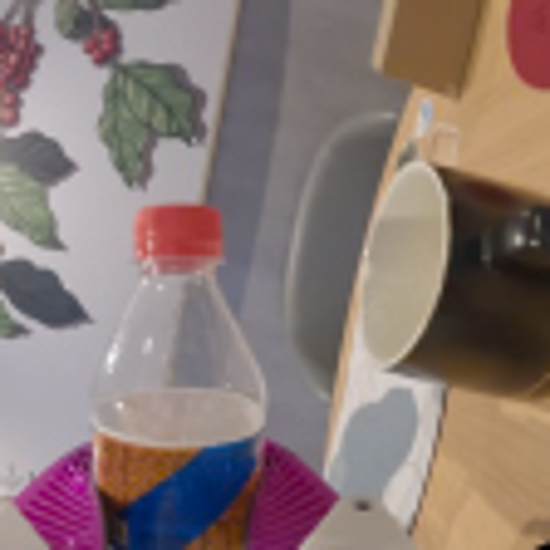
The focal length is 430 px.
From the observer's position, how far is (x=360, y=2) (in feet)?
3.87

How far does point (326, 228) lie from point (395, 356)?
93.5cm

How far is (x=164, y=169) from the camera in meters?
1.17

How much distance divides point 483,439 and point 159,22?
1.30m

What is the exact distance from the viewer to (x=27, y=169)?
1.12 meters

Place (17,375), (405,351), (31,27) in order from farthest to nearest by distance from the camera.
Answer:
1. (17,375)
2. (31,27)
3. (405,351)

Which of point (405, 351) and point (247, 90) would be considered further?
point (247, 90)

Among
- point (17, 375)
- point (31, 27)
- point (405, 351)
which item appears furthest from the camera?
point (17, 375)

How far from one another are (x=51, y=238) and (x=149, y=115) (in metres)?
0.47

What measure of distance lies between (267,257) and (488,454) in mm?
1079

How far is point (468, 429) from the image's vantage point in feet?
0.78

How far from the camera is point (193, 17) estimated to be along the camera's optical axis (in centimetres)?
110.9

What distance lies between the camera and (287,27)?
117.0cm

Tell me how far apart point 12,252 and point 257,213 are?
77.2cm

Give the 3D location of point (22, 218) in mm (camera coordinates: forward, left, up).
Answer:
(1142, 762, 177)

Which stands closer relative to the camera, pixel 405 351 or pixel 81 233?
pixel 405 351

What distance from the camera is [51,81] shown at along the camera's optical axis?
108.8 cm

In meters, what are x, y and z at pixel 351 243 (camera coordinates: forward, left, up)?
(1.085, -0.197, 0.080)

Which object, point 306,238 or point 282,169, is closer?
point 306,238

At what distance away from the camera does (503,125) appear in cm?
25.9

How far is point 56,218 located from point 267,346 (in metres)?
0.75

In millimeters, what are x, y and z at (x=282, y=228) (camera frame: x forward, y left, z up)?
(1260, -24, 136)

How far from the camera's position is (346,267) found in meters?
1.09
